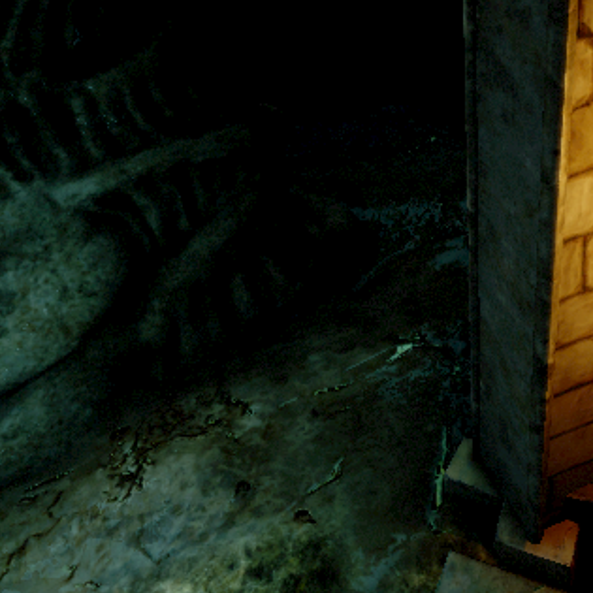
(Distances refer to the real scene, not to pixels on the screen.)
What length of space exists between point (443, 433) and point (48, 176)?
409 centimetres

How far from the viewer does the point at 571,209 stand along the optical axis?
2643 mm

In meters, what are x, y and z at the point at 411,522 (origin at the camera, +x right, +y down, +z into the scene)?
(0.84, 1.54, 4.52)

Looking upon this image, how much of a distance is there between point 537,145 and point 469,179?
28.0 inches

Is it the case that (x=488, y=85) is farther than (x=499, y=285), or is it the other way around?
(x=499, y=285)

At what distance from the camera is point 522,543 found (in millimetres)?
3972

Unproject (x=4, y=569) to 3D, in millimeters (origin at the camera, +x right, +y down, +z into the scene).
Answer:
(-2136, 1958, 5113)

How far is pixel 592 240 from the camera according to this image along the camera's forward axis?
9.07 feet

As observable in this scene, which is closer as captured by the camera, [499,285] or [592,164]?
[592,164]

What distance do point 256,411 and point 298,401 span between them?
37 centimetres

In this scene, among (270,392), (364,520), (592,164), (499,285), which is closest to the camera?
(592,164)

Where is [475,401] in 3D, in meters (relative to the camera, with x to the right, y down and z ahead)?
(1.24, 0.69, 4.21)

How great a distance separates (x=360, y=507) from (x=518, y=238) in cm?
260

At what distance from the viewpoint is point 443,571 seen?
13.8 feet

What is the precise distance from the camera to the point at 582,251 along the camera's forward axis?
280 cm

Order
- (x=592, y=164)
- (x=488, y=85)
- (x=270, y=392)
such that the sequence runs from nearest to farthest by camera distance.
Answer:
(x=592, y=164)
(x=488, y=85)
(x=270, y=392)

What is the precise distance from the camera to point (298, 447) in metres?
5.26

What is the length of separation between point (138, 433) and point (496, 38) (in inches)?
180

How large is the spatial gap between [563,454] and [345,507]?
5.74 ft

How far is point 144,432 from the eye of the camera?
5753 mm

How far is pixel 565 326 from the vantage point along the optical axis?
3033mm

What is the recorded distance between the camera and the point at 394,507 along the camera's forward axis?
4638 mm
